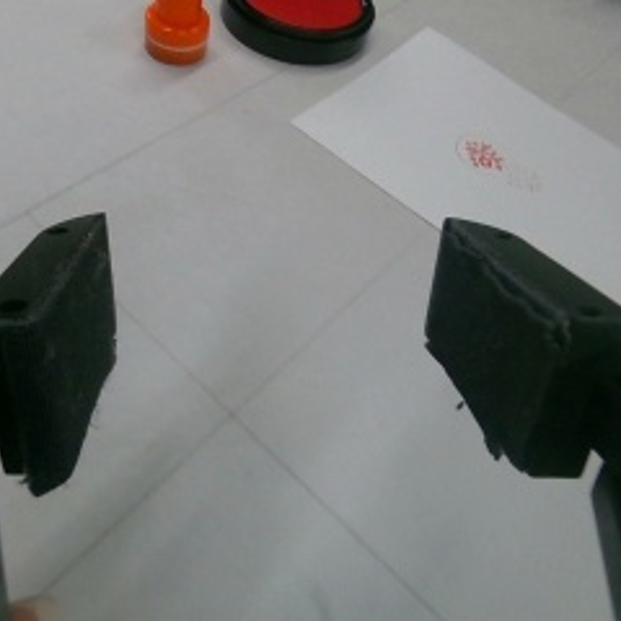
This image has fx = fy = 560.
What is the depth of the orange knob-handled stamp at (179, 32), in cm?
22.6
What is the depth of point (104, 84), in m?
0.21
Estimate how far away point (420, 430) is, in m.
0.16
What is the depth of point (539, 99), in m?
0.25
